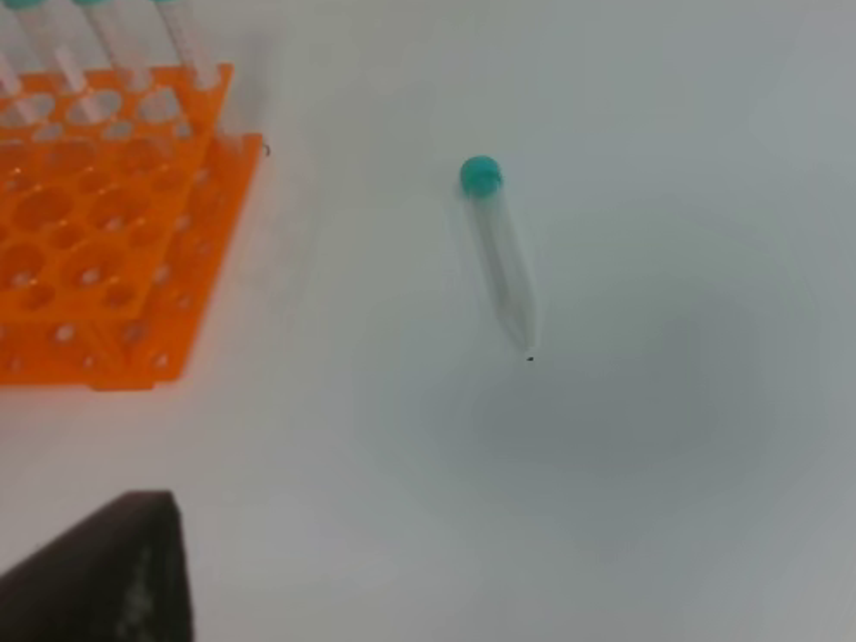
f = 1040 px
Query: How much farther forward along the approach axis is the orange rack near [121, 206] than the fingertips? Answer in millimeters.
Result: 367
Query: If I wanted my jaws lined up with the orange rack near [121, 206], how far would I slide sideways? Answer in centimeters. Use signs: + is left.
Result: 20.1
